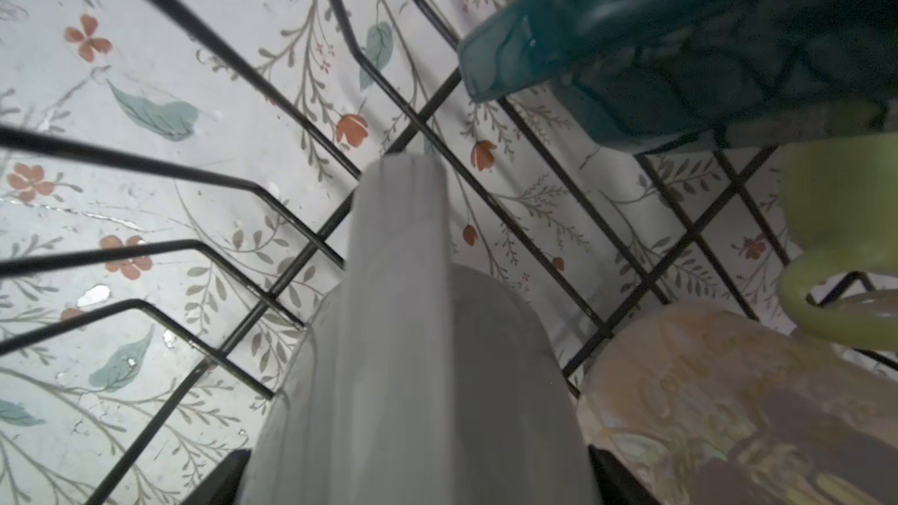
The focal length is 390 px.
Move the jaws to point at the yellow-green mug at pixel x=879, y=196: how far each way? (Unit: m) 0.152m right, 0.046m up
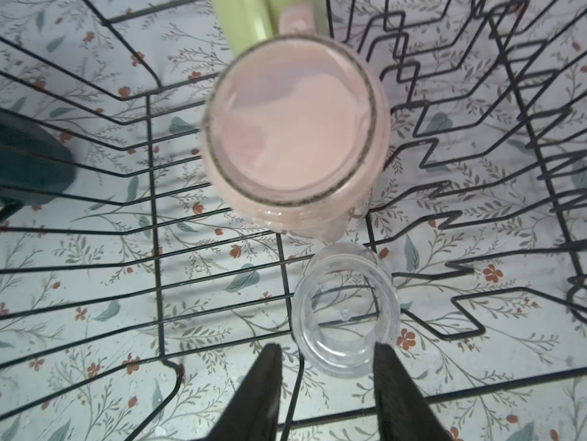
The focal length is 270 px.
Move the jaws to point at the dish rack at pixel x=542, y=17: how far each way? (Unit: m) 0.218m right, 0.125m up
